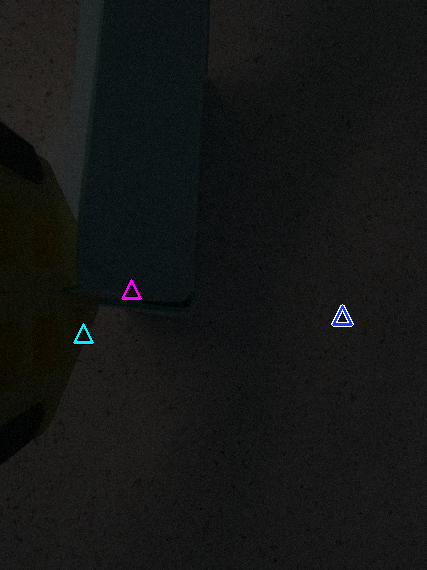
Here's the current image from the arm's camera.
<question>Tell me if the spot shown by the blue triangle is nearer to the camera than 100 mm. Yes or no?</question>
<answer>No</answer>
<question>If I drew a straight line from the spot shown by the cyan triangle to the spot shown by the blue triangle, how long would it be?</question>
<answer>167 mm</answer>
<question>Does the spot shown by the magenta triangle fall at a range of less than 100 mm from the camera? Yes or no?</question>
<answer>Yes</answer>
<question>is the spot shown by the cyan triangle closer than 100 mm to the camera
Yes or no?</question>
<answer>Yes</answer>
